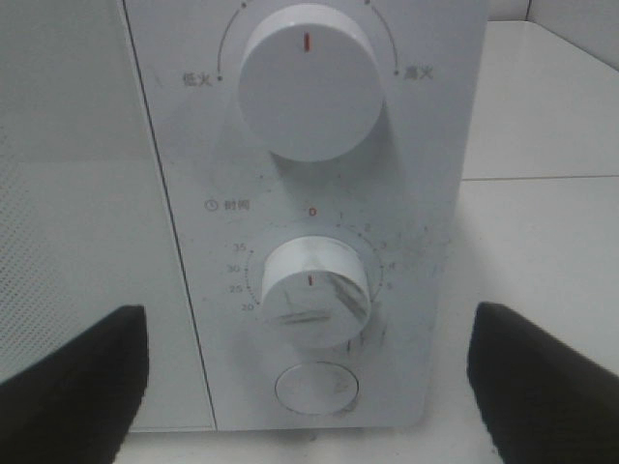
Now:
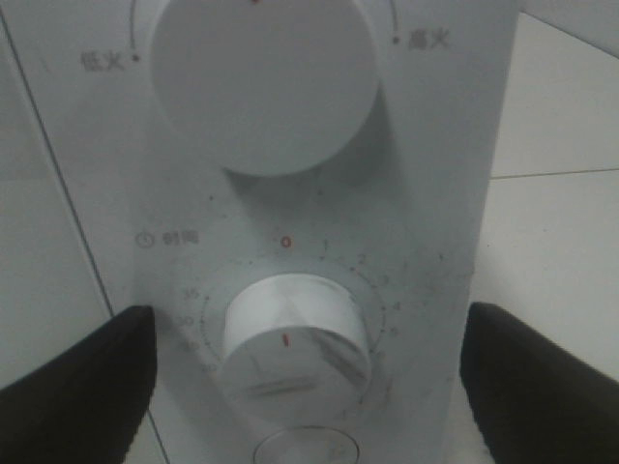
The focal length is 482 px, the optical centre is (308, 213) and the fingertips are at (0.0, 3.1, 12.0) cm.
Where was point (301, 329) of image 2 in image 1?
[322, 272]
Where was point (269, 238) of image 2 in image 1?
[300, 208]
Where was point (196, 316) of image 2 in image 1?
[242, 265]
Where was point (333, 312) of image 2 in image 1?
[344, 263]
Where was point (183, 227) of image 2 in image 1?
[239, 197]
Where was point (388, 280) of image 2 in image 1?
[386, 245]
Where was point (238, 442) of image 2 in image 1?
[264, 372]
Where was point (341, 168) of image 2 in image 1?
[355, 160]
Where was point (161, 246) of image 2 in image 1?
[222, 210]
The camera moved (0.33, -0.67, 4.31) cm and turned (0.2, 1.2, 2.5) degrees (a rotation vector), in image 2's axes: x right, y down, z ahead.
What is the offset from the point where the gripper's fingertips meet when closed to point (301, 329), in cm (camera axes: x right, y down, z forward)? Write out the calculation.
Same point in image 1: (322, 272)
Lens distortion: small
Without the rotation = (322, 272) rotated by (-0.2, -1.2, -2.5) degrees = (315, 273)
Shift in y = 273 − 329 = -56 px
Pixels from centre = 273 − 213 = 60 px
Depth = (focal length × move down − pixels from centre × move ahead) ÷ shift = (482 × (-0.67) − 60 × 4.31) ÷ (-56) = (-322.94 − 258.6) ÷ (-56) = -581.54 ÷ (-56) = 10.4 cm
Right of the camera = (x − centre x) × depth ÷ focal length = (301 − 308) × 10.4 ÷ 482 = -0.2 cm
Down from the camera = (y − centre y) × depth ÷ focal length = (329 − 213) × 10.4 ÷ 482 = 2.5 cm
From the fingertips = (right, down, depth) − fingertips = (-0.2, 2.5, 10.4) − (0.0, 3.1, 12.0) = (-0.2, -0.6, -1.6) cm
Between the fingers? maybe
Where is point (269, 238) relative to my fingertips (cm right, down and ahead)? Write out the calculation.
Same point in image 1: (300, 208)
Lens distortion: small
Without the rotation = (300, 208) rotated by (-0.2, -1.2, -2.5) degrees = (290, 210)
Shift in y = 210 − 238 = -28 px
Pixels from centre = 210 − 213 = -3 px
Depth = (focal length × move down − pixels from centre × move ahead) ÷ shift = (482 × (-0.67) − (-3) × 4.31) ÷ (-28) = (-322.94 − (-12.93)) ÷ (-28) = -310.01 ÷ (-28) = 11.1 cm
Right of the camera = (x − centre x) × depth ÷ focal length = (269 − 308) × 11.1 ÷ 482 = -0.9 cm
Down from the camera = (y − centre y) × depth ÷ focal length = (238 − 213) × 11.1 ÷ 482 = 0.6 cm
From the fingertips = (right, down, depth) − fingertips = (-0.9, 0.6, 11.1) − (0.0, 3.1, 12.0) = (-0.9, -2.5, -0.9) cm
Between the fingers? no
